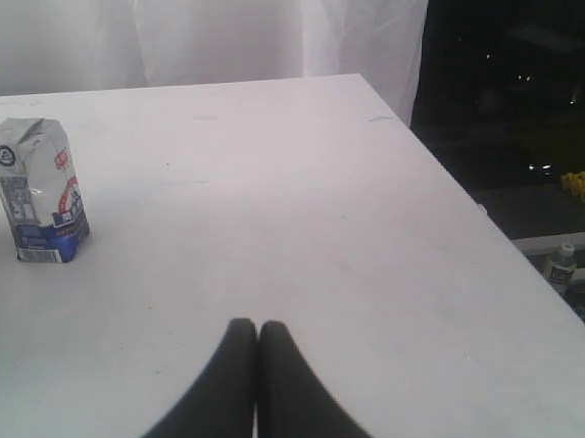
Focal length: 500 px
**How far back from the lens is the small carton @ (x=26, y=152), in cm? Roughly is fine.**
about 34cm

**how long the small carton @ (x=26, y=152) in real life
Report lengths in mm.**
about 113mm

